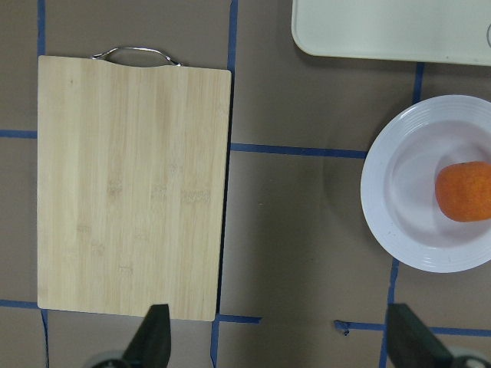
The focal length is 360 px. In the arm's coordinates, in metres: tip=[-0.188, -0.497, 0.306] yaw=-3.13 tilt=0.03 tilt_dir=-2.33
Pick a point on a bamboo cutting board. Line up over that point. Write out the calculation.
Bamboo cutting board: at (132, 138)
Going straight down, the gripper lands at: (254, 206)
Error right in the image ≈ -0.152 m
Error up in the image ≈ 0.094 m
Image right, in the arm's axes = (cos(yaw), sin(yaw)) = (cos(-3.13), sin(-3.13)) = (-1.000, -0.012)
Image up, in the arm's axes = (-sin(yaw), cos(yaw)) = (0.012, -1.000)
Move = error right * image right + error up * image up = -0.152 * (-1.000, -0.012) + 0.094 * (0.012, -1.000) = (0.153, -0.092) m
Target = tip + move = (-0.188, -0.497) + (0.153, -0.092) = (-0.035, -0.589) m
Distance to move = sqrt(0.153^2 + (-0.092)^2) = 0.179 m
Lined up to begin with (within 0.02 m)? 0.179 >= 0.02, so no
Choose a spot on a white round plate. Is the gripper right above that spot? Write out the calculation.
White round plate: at (443, 130)
Going straight down, the gripper lands at: (254, 206)
Error right in the image ≈ 0.238 m
Error up in the image ≈ 0.094 m
Image right, in the arm's axes = (cos(yaw), sin(yaw)) = (cos(-3.13), sin(-3.13)) = (-1.000, -0.012)
Image up, in the arm's axes = (-sin(yaw), cos(yaw)) = (0.012, -1.000)
Move = error right * image right + error up * image up = 0.238 * (-1.000, -0.012) + 0.094 * (0.012, -1.000) = (-0.237, -0.097) m
Target = tip + move = (-0.188, -0.497) + (-0.237, -0.097) = (-0.425, -0.594) m
Distance to move = sqrt((-0.237)^2 + (-0.097)^2) = 0.256 m
Lined up (within 0.02 m)? 0.256 >= 0.02, so no
